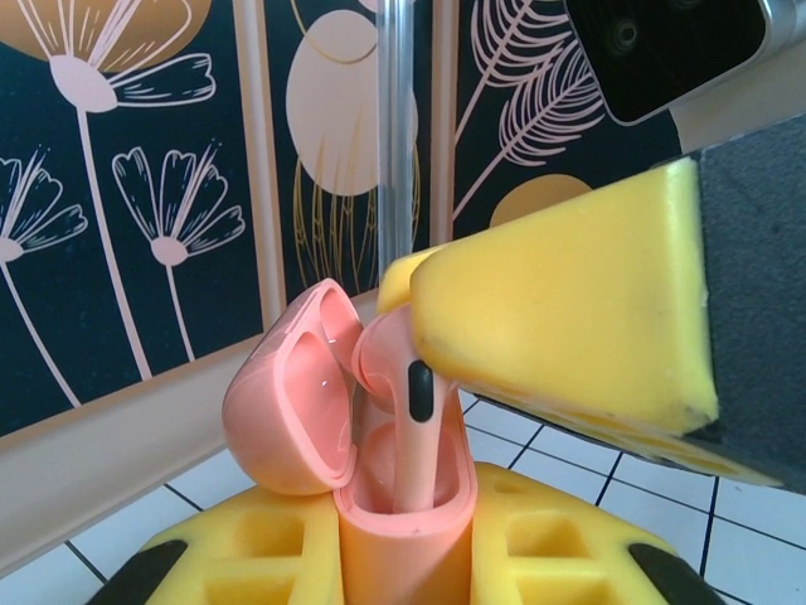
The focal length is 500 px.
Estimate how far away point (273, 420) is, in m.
0.06
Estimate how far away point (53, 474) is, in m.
0.48
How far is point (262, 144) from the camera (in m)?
0.61
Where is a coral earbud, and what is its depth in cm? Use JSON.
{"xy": [412, 409], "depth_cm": 6.8}
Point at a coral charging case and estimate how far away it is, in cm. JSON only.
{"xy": [401, 546], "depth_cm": 6.5}
